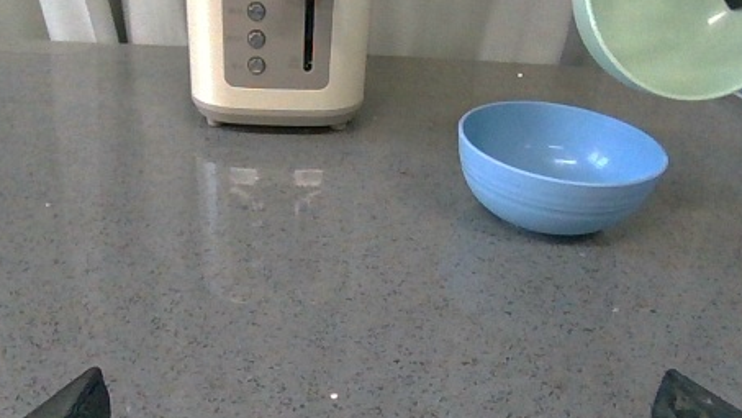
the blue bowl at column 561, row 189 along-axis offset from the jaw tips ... 272 millimeters
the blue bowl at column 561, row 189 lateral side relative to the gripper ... right
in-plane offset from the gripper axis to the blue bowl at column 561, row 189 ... 136 millimeters right, 88 millimeters down
